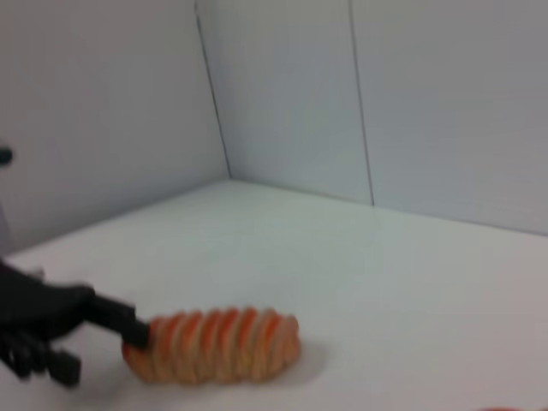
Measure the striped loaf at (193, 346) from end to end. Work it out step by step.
Actual span: about 14.4 cm
Endpoints: (122, 349), (299, 342)
Apparent span = sqrt((299 - 122)^2 + (349 - 342)^2) = 177 px
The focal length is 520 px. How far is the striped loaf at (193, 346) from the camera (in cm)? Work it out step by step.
Depth = focal length * actual span / apparent span = 520 * 14.4 / 177 = 42.3 cm
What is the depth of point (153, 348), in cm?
41.2
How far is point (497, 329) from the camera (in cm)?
39.8
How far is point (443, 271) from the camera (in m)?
0.50
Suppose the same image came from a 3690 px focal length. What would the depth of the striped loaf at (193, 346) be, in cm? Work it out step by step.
Depth = focal length * actual span / apparent span = 3690 * 14.4 / 177 = 300.2 cm
